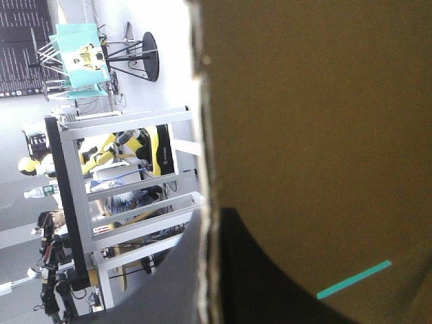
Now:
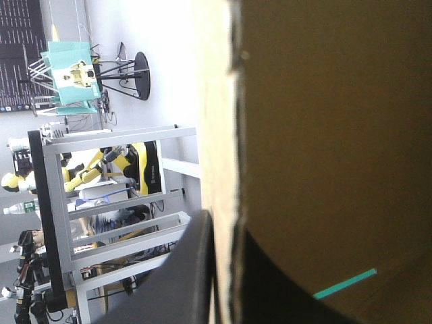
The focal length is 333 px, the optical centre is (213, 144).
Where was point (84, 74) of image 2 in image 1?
[93, 57]
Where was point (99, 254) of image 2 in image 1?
[117, 235]
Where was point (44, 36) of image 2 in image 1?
[50, 17]
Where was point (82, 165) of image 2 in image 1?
[95, 147]
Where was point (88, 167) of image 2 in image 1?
[101, 150]
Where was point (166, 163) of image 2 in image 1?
[178, 145]
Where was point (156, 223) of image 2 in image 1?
[170, 203]
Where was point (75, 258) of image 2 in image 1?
[95, 239]
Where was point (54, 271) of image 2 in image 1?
[76, 252]
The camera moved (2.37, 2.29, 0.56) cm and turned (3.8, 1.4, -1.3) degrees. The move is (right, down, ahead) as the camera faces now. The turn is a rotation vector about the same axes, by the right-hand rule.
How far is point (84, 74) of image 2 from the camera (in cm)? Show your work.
Same point in image 1: (93, 57)
Lens distortion: small
With the camera's turn undone = (93, 57) rotated by (-3.8, -1.4, 1.3) degrees = (87, 77)
Disparity in x = 87 - 84 = 3 px, too small to triangulate
Depth ~ 297.6 cm
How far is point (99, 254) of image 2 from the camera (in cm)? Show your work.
Same point in image 1: (117, 235)
Lens distortion: small
With the camera's turn undone = (117, 235) rotated by (-3.8, -1.4, 1.3) degrees = (104, 258)
Disparity in x = 104 - 99 = 5 px, too small to triangulate
Depth ~ 173.4 cm
